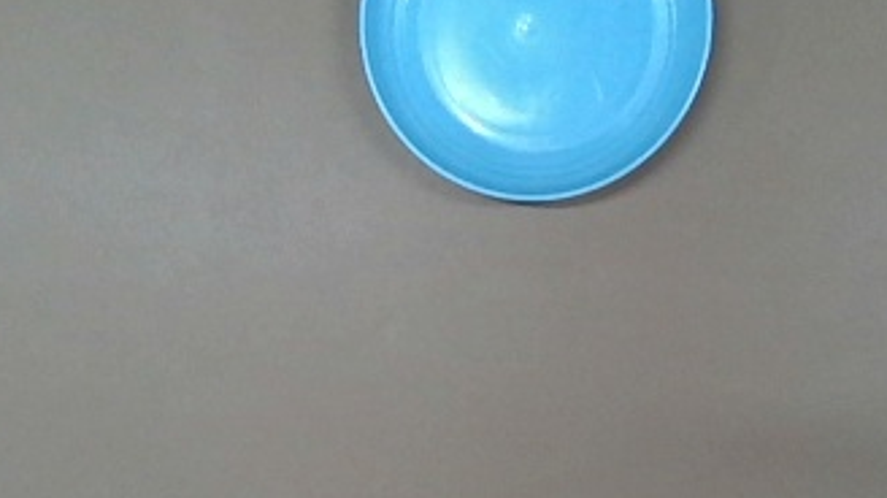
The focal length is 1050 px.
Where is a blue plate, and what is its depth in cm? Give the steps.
Pixel: (534, 23)
Opposite edges: (361, 21), (712, 21)
Apparent size = 712 - 361 = 351 px
Physical size ≈ 20.0 cm
Distance from the camera = focal length * physical size / apparent size = 1050 * 20.0 / 351 = 59.8 cm
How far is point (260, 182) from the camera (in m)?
0.636
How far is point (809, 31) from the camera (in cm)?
60.8
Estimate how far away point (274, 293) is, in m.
0.643
